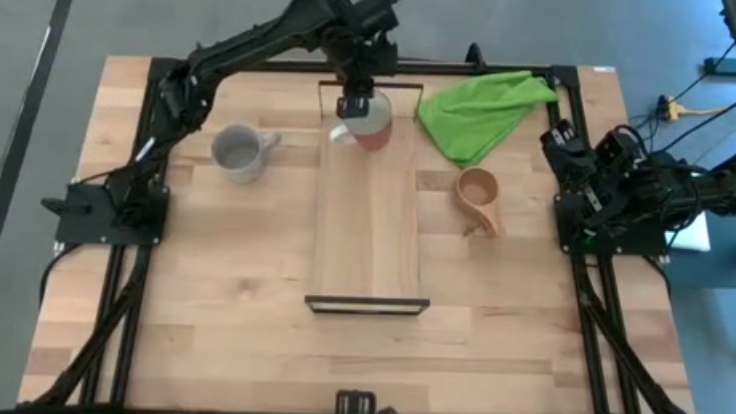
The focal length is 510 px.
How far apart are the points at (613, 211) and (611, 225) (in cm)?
22.0
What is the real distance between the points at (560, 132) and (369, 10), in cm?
37.4
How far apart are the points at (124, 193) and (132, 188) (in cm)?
1.8
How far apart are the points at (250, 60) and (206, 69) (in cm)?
6.7
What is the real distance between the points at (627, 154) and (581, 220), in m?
0.12
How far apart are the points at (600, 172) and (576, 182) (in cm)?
4.3
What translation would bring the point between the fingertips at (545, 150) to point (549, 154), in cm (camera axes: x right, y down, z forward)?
0.4, 0.7, -0.2
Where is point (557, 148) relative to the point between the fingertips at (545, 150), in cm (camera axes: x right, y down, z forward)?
2.0, -0.2, 1.0
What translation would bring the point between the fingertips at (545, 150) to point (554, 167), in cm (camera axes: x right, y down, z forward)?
1.6, 2.6, 1.0
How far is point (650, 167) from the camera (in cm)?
77.6
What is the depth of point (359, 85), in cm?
90.1
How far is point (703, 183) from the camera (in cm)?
87.3
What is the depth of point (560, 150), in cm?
76.2
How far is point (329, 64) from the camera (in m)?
0.87
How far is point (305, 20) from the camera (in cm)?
74.5
